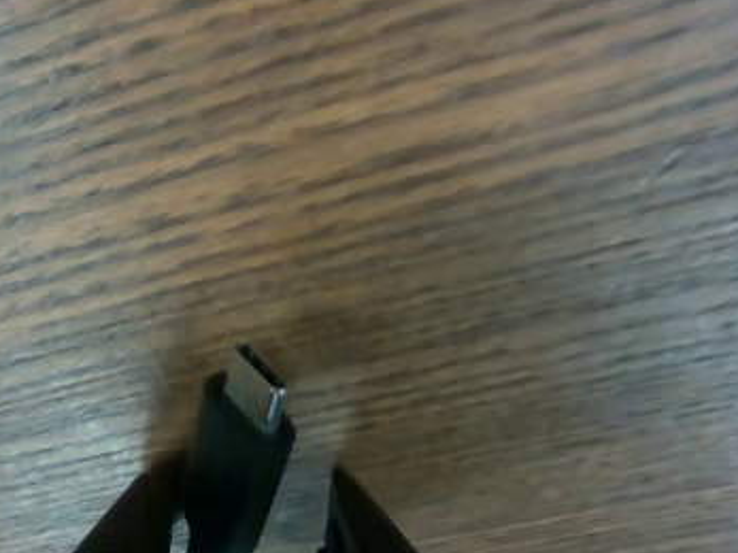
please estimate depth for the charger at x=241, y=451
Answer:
roughly 0.085 meters
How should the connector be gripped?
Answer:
By its black body, not the metal tip.
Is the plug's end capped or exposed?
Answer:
Exposed.
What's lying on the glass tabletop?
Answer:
It's a wood-grain surface, not glass; a plug is there.
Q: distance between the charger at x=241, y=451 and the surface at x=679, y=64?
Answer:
roughly 0.065 meters
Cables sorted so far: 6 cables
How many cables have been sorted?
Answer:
6 cables
